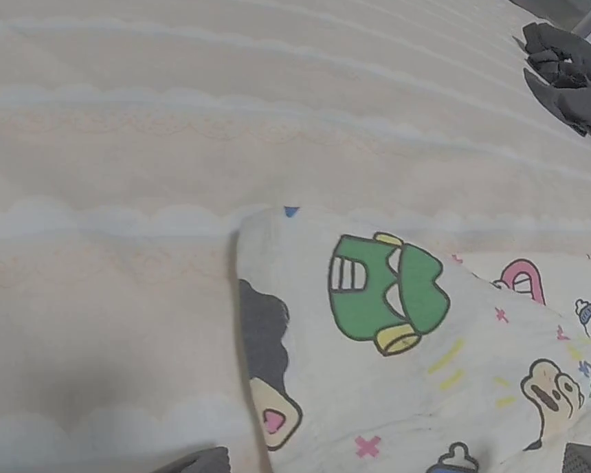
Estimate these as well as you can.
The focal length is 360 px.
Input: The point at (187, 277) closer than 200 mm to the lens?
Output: Yes
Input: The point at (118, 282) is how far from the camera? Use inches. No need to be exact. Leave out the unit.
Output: 5
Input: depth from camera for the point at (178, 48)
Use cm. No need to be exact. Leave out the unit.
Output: 21
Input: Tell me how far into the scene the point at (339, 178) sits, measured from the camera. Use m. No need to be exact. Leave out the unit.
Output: 0.19
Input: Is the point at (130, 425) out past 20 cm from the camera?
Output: No
